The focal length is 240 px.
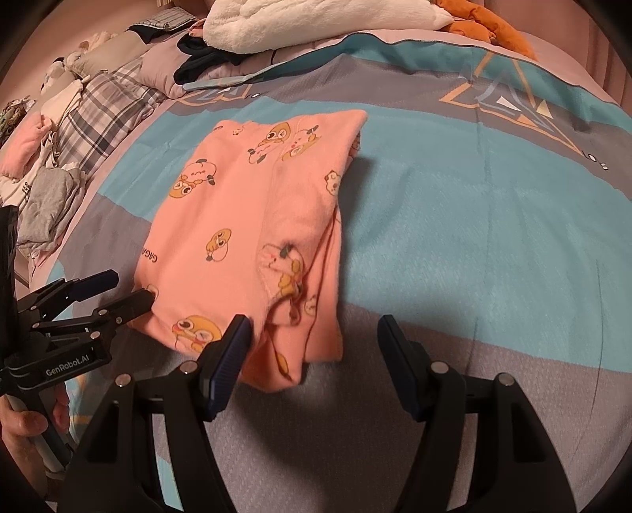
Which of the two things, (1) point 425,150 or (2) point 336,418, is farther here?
(1) point 425,150

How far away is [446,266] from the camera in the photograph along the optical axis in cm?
13.6

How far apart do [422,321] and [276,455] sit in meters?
0.113

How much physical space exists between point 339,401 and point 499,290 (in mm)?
116

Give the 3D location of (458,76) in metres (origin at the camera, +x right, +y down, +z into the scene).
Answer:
(0.230, -0.295, 0.257)

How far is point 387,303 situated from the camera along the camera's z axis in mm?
134

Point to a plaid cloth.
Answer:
(103, 106)

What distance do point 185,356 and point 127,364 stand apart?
2.91 inches

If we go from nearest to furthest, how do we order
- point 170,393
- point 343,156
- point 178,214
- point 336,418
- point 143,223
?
point 170,393, point 336,418, point 343,156, point 178,214, point 143,223

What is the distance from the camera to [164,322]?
0.137 m

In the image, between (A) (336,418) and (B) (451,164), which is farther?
(B) (451,164)

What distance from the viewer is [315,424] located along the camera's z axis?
10.7 centimetres

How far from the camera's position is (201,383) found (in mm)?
66

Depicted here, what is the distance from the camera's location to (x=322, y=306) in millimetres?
120

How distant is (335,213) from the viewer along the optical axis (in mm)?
133

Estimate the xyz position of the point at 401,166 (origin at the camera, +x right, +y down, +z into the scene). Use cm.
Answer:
(7.3, -7.8, 18.8)

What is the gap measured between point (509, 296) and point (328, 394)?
0.125m

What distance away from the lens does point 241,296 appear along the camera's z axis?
0.406 feet
